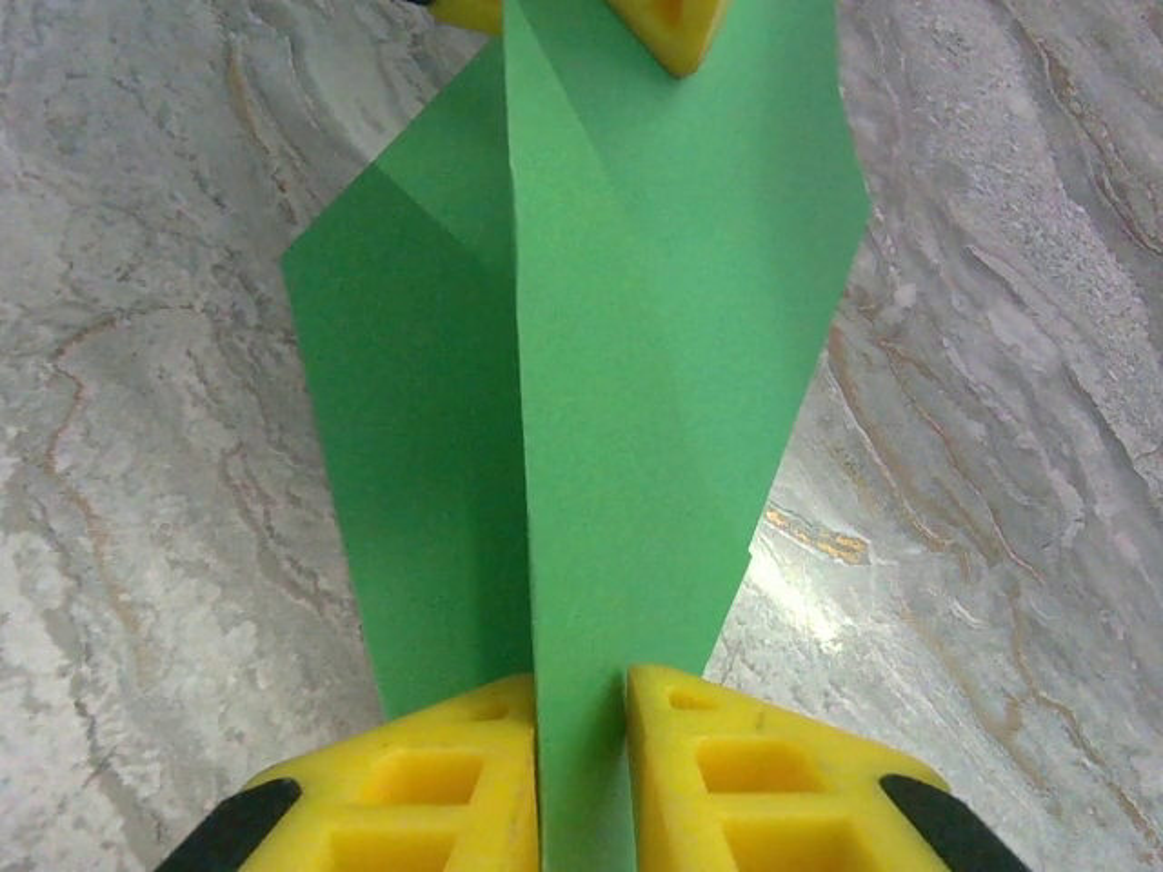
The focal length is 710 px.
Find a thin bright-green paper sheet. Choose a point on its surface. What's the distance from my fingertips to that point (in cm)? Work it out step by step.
Where the fingertips would meet: at (592, 705), depth ≈ 9.3 cm
Thin bright-green paper sheet: at (564, 304), depth ≈ 8.5 cm
Ahead = object depth - fingertip depth = 8.5 - 9.3 = -0.8 cm
Right of the fingertips ≈ -0.3 cm
Down from the fingertips ≈ -5.1 cm
Straight-line distance = √(ahead² + right² + down²) = √((-0.8)² + (-0.3)² + (-5.1)²) = 5.2 cm
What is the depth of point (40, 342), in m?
0.104
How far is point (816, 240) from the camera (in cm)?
15.1
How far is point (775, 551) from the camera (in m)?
0.134
